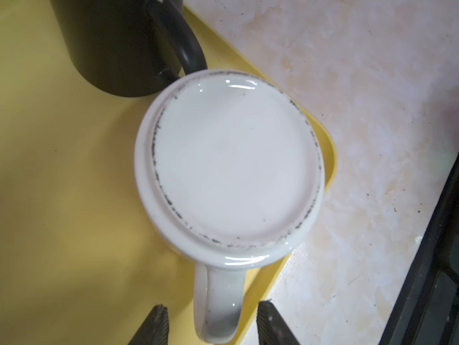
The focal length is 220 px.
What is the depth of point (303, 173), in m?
0.093
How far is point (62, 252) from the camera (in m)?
0.139
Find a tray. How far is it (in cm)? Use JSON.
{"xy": [8, 174], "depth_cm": 14.2}
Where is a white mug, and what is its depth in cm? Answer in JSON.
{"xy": [233, 159], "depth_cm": 8.9}
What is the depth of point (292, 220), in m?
0.088
